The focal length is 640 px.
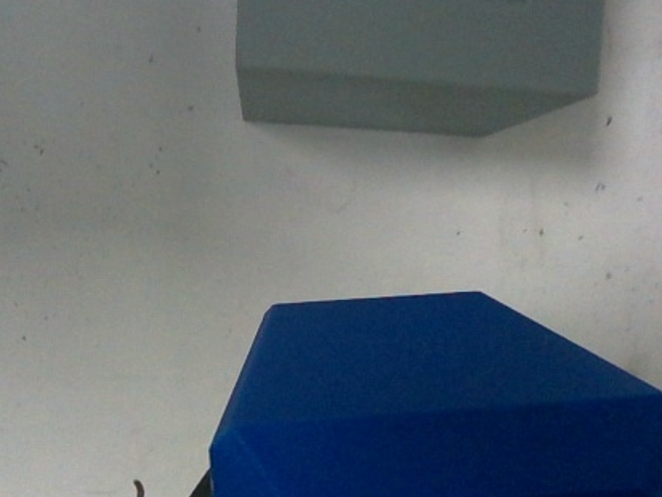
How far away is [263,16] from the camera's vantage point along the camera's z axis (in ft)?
0.50

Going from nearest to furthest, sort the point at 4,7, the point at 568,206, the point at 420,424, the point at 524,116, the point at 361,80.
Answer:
the point at 420,424
the point at 361,80
the point at 524,116
the point at 4,7
the point at 568,206

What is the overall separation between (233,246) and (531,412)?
179mm

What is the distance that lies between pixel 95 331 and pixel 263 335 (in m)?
0.14

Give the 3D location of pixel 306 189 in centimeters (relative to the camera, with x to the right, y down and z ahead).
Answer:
(-0.9, -2.1, 23.6)

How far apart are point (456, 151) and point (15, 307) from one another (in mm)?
169

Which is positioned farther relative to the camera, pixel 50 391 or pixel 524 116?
pixel 50 391

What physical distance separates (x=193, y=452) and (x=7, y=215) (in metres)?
0.11

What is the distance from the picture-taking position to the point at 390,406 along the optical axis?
0.06 meters

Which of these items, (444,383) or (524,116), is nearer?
(444,383)

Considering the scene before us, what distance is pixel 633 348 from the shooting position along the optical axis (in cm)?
25.5

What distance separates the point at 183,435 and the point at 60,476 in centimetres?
4.7

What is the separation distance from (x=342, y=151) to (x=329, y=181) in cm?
1.2

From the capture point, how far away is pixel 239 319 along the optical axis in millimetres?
234

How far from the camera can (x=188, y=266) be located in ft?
0.76

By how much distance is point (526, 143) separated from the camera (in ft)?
0.81

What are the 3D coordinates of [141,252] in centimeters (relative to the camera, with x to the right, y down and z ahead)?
(-6.8, 0.2, 22.8)

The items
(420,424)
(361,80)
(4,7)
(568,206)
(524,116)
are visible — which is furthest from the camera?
(568,206)

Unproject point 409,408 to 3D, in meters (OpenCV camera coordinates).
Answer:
(0.008, 0.016, 0.063)

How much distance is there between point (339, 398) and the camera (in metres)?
0.07

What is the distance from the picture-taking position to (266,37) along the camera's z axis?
0.15 meters

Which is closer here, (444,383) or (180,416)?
(444,383)

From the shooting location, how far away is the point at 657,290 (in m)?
0.26
